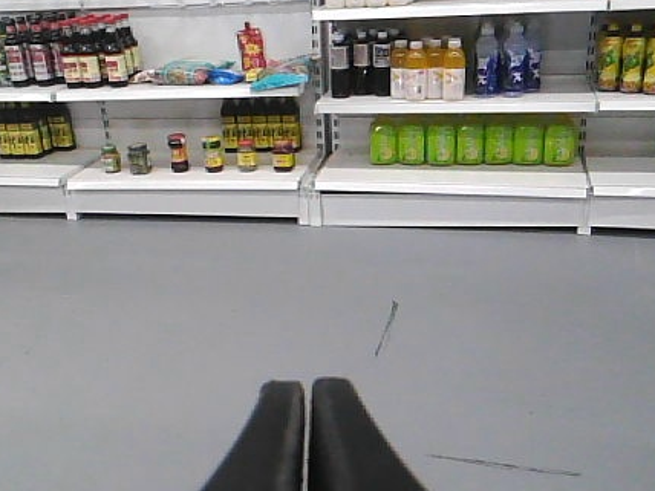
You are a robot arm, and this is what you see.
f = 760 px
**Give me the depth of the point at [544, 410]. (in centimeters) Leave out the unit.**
162.8

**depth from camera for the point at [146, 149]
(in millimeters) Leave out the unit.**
2757

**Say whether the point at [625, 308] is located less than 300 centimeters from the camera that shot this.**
Yes

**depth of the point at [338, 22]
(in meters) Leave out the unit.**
2.630

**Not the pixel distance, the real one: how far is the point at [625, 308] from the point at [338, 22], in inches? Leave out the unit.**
52.9

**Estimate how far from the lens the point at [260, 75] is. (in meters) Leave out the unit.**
2.623

